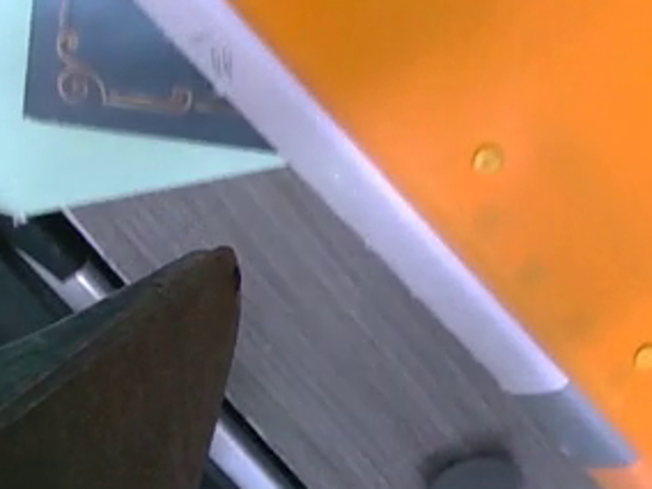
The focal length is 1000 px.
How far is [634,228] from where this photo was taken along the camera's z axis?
274 mm

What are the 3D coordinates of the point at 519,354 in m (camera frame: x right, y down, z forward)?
(0.057, 0.032, 0.290)

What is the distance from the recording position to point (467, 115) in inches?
10.02

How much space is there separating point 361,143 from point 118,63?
0.066m

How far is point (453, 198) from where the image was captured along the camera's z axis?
0.865ft

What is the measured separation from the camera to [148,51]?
0.263m

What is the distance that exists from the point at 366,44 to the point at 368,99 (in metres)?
0.014

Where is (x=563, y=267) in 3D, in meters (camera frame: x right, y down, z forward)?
(0.068, 0.007, 0.276)

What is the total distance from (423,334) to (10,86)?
13.9cm

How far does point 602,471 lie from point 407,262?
104 mm

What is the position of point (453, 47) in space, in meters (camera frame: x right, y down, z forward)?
(0.032, -0.050, 0.247)

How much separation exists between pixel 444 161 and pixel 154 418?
0.493 ft

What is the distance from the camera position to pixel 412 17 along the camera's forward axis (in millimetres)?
243

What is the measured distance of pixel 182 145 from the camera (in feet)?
0.936

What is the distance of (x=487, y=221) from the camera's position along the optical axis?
268mm

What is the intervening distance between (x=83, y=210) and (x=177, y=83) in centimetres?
5.1

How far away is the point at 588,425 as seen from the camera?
30.3 cm

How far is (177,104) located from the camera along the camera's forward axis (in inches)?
10.56
